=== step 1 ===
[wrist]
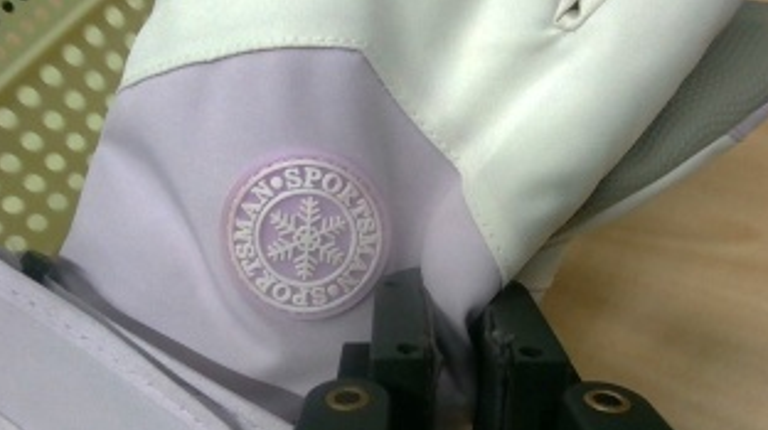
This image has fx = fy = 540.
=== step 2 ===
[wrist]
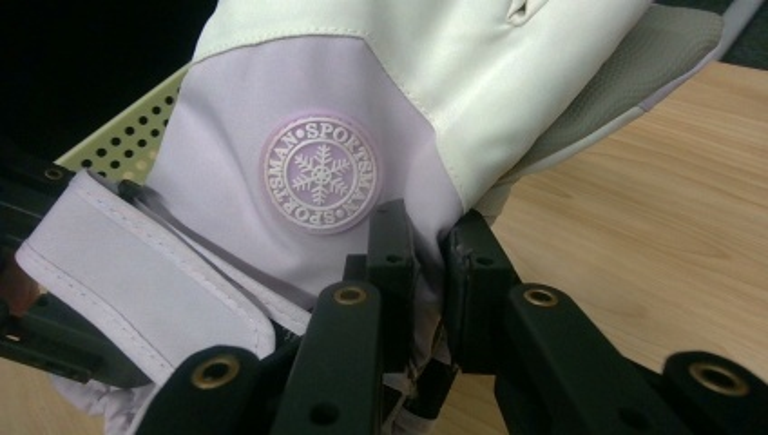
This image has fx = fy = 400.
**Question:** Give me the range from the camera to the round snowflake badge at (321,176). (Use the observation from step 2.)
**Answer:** It's about 9.8 centimeters away.

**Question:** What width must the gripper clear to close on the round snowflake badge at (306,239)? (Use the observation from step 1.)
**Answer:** I'd put it at 2.8 centimeters.

